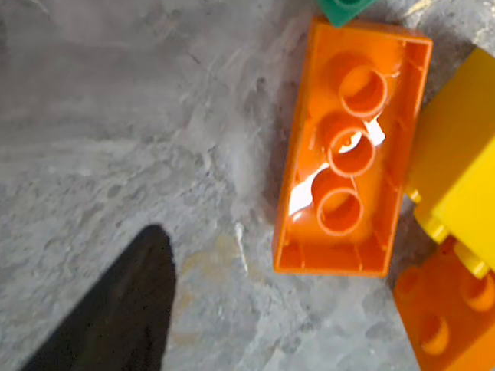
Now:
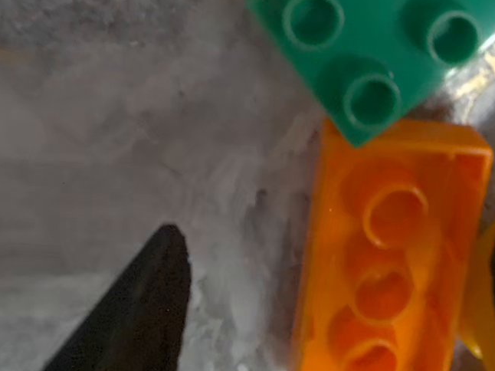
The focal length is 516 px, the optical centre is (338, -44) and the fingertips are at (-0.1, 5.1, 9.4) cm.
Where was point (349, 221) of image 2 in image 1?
[329, 94]
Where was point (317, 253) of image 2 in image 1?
[303, 119]
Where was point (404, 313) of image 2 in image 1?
[367, 169]
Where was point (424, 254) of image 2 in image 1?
[381, 126]
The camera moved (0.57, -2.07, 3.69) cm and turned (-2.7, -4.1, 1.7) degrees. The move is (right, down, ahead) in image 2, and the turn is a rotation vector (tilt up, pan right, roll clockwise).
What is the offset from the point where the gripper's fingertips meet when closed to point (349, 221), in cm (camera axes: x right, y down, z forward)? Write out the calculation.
Match in image 1: (329, 94)
Lens distortion: small
Without the rotation = (329, 94) rotated by (2.7, 4.1, -1.7) degrees = (370, 68)
Parallax in y = 68 − 221 = -153 px
Pixels from centre = 68 − (-44) = 112 px
Depth = (focal length × move down − pixels from centre × move ahead) ÷ parallax = (516 × (-2.07) − 112 × 3.69) ÷ (-153) = (-1068.12 − 413.28) ÷ (-153) = -1481.4 ÷ (-153) = 9.7 cm
Right of the camera ≈ 0.2 cm
Down from the camera ≈ 4.6 cm
Offset = (right, down, depth) − fingertips = (0.2, 4.6, 9.7) − (-0.1, 5.1, 9.4) = (0.3, -0.5, 0.3) cm
Between the fingers? yes
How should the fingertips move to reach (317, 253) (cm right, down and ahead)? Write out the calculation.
Match in image 1: (303, 119)
Lens distortion: small
Without the rotation = (303, 119) rotated by (2.7, 4.1, -1.7) degrees = (345, 93)
Parallax in y = 93 − 253 = -160 px
Pixels from centre = 93 − (-44) = 137 px
Depth = (focal length × move down − pixels from centre × move ahead) ÷ parallax = (516 × (-2.07) − 137 × 3.69) ÷ (-160) = (-1068.12 − 505.53) ÷ (-160) = -1573.65 ÷ (-160) = 9.8 cm
Right of the camera ≈ -0.4 cm
Down from the camera ≈ 5.3 cm
Offset = (right, down, depth) − fingertips = (-0.4, 5.3, 9.8) − (-0.1, 5.1, 9.4) = (-0.3, 0.2, 0.4) cm
Between the fingers? yes
